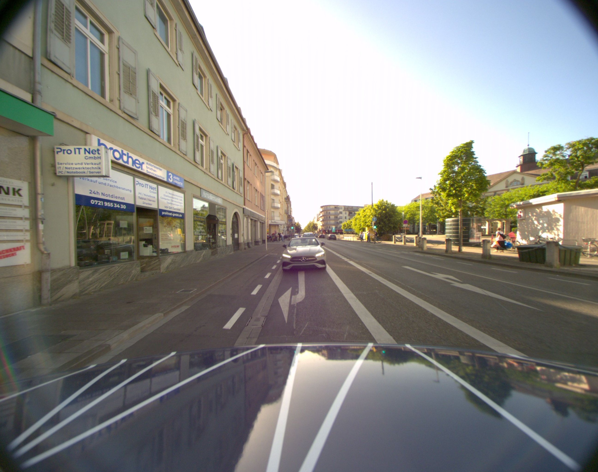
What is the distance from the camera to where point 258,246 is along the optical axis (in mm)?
23862

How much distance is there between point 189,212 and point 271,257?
238 inches

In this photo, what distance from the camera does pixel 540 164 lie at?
21.4m

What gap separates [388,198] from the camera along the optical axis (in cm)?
3727

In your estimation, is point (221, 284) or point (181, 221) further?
point (181, 221)

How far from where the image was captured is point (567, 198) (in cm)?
1458

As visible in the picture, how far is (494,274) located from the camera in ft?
24.8

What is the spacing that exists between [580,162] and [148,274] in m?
35.4

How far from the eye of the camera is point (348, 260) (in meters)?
11.5

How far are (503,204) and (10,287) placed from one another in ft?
263

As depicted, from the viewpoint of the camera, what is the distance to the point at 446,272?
7639 mm

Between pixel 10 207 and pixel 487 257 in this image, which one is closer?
pixel 10 207

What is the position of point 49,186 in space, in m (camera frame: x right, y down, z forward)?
(-5.19, -1.08, 4.35)

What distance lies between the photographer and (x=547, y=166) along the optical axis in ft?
67.7

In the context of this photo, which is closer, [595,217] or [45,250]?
[45,250]

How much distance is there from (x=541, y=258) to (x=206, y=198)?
15.9 meters

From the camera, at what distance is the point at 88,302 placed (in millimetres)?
4835

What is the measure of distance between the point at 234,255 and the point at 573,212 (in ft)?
78.5

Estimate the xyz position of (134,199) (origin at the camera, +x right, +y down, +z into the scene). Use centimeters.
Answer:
(-520, -121, 660)

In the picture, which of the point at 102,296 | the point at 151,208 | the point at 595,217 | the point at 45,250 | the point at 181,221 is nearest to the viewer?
the point at 45,250

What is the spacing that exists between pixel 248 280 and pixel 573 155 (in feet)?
101

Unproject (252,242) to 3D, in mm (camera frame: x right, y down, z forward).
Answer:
(-5301, 416, 23604)

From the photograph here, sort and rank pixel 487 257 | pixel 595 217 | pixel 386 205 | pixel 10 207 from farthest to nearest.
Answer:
1. pixel 386 205
2. pixel 595 217
3. pixel 487 257
4. pixel 10 207
